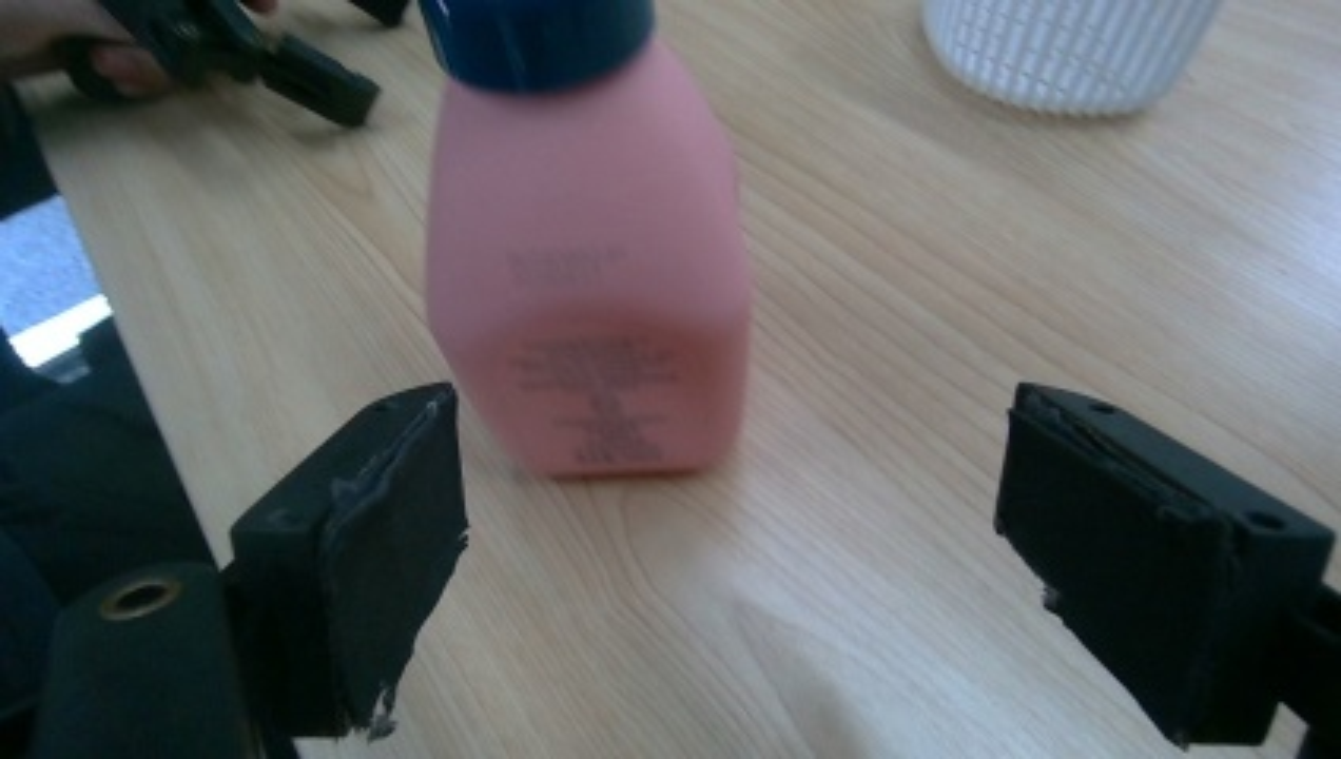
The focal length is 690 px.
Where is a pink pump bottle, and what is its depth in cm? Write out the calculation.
Position in the image: (589, 260)
Endpoints: (430, 240), (743, 233)
Span in pixels = √((743 − 430)² + (240 − 233)²) = 313 px
True span ≈ 6.0 cm
Depth = focal length × true span / span in pixels = 690 × 6.0 / 313 = 13.2 cm
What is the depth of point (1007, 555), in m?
0.173
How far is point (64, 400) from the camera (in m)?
0.296
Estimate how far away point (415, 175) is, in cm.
27.8
